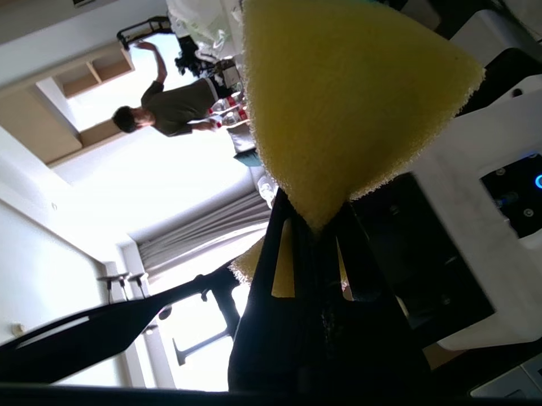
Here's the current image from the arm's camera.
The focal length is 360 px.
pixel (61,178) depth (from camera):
3277 millimetres
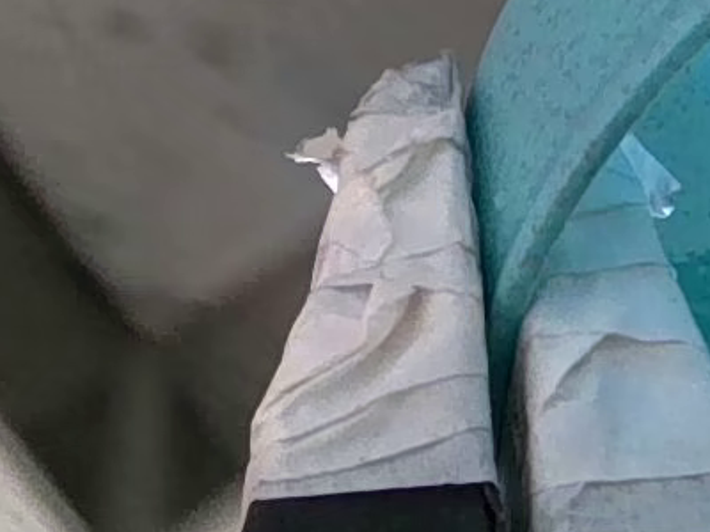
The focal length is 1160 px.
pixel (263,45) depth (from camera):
537 millimetres
